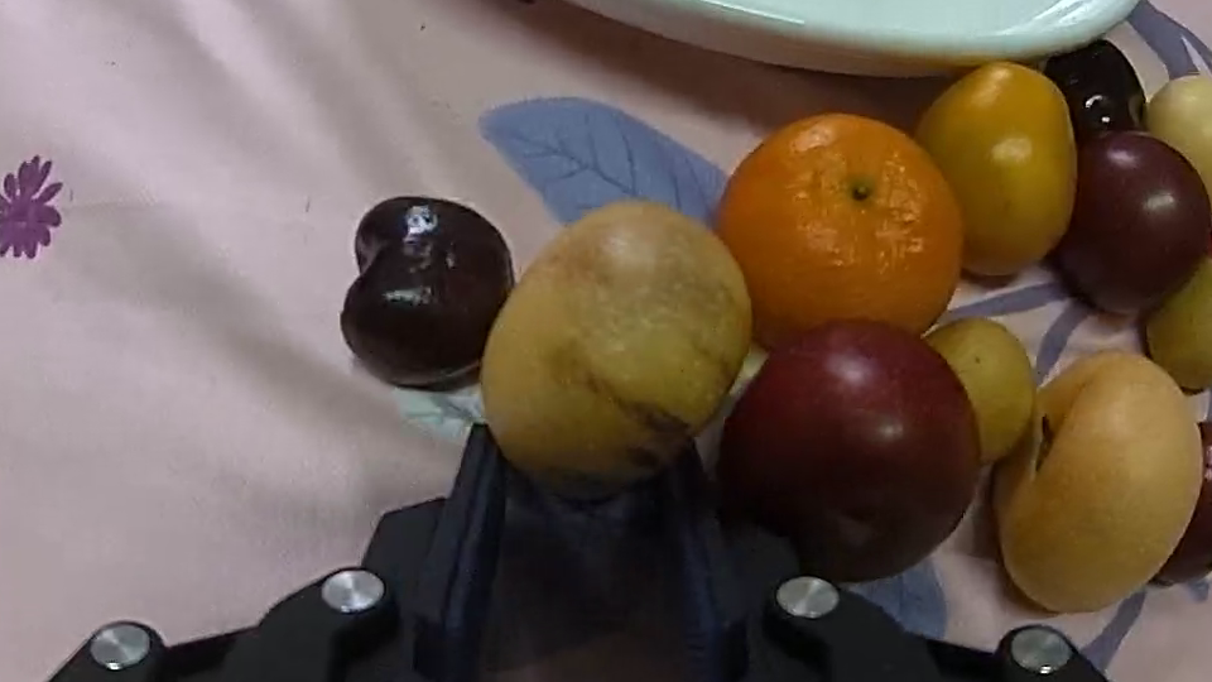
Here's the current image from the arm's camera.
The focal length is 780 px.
Prompt: Using clock directions with 12 straight ahead, is the dark red plum nearer 9 o'clock or 3 o'clock for someone behind the camera facing the same way?
Response: 3 o'clock.

Prompt: Looking at a transparency of this image from the side where it reads correctly, is the dark red plum to the left or right?
Response: Right.

Prompt: For a loop over y counting down from height-1 in top-left-origin pixel coordinates, which is reached first, the dark heart-shaped fruit seen at 426,288 or the dark red plum?
Response: The dark red plum.

Prompt: If you extend the line from the yellow-brown round fruit seen at 615,347 through the dark heart-shaped fruit seen at 426,288 beyond the dark heart-shaped fruit seen at 426,288, does it keep heading left or right horizontally?
Response: Left.

Prompt: If the image is cropped to the columns between its right edge and the yellow-brown round fruit seen at 615,347's center, is the dark heart-shaped fruit seen at 426,288's center inside the crop?
Response: No.

